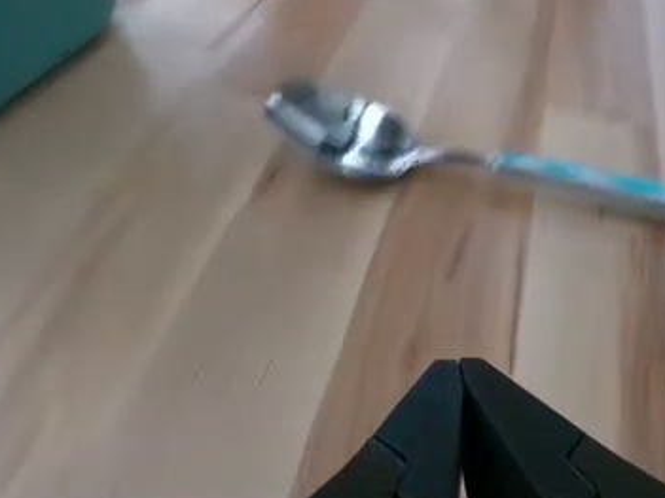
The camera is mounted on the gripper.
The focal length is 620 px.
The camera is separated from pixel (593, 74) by 253 mm.
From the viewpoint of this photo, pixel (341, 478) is 63 mm away.
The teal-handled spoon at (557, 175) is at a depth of 194 mm.
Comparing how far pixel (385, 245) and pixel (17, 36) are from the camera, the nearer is pixel (385, 245).
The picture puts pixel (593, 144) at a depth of 218 mm.
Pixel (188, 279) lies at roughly 173 mm from the camera.
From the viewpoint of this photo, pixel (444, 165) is 209 mm away.
